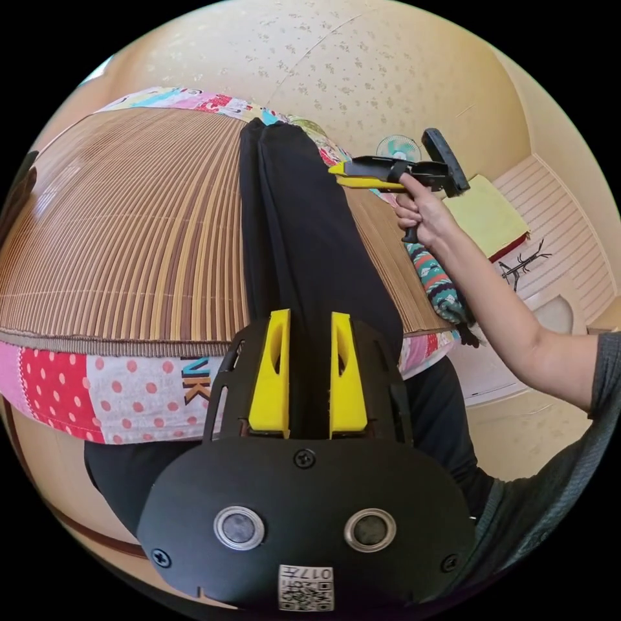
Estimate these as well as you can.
Between the point at (x=436, y=345) and the point at (x=239, y=239), how far is it?
A. 55.6 cm
B. 26.0 cm
A
Between the teal patterned garment at pixel (x=433, y=277) and the point at (x=192, y=193), how far is it?
A. 238.0 cm
B. 40.3 cm
C. 131.7 cm
D. 72.9 cm
D
Between the point at (x=239, y=291) and the point at (x=424, y=251), how far is it?
A. 41.5 cm
B. 71.6 cm
B
Between the point at (x=233, y=251) and the point at (x=424, y=354), how far is it?
A. 23.5 cm
B. 46.1 cm
C. 90.3 cm
B
How far from the camera would you say the point at (x=424, y=354) is?
A. 40.5 cm
B. 28.0 cm
C. 58.6 cm
D. 19.4 cm
A
Check whether the distance from the camera to the teal patterned garment at pixel (x=433, y=277) is below 100 cm.
A. Yes
B. No
A
